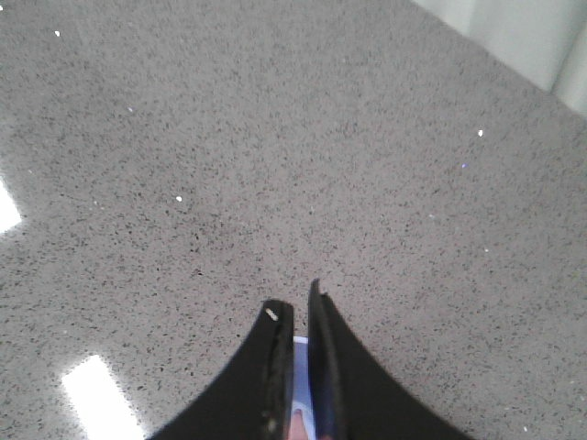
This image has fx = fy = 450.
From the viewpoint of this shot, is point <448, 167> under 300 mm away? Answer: no
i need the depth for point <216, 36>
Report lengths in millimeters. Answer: 516 mm from the camera.
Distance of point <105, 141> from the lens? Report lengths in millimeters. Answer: I'd estimate 430 mm.
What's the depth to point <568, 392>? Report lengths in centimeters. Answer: Roughly 32.5 cm.
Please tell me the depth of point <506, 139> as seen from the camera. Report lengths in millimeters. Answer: About 450 mm from the camera.
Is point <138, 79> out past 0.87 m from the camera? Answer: no
